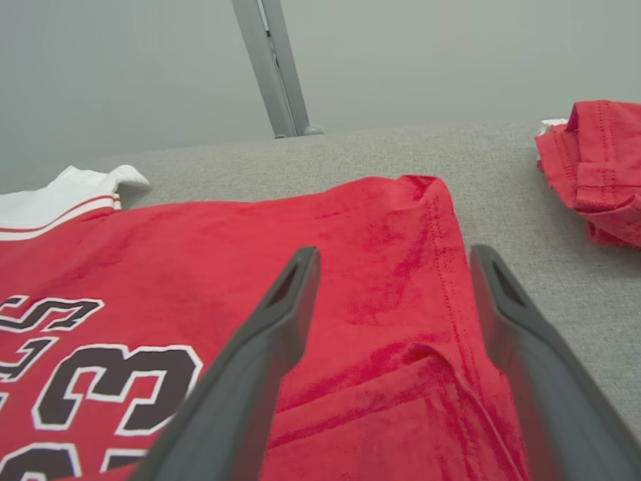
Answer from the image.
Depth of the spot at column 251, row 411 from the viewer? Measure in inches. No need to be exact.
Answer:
Estimated at 3 inches.
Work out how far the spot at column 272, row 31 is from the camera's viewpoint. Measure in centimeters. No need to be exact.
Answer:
It's roughly 64 centimeters from the lens.
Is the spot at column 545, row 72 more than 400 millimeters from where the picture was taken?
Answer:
Yes
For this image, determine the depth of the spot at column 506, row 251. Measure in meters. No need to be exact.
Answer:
The depth is 0.21 meters.
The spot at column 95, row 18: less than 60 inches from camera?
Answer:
Yes
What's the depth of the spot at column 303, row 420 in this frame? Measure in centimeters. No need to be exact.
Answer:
Estimated at 15 centimeters.
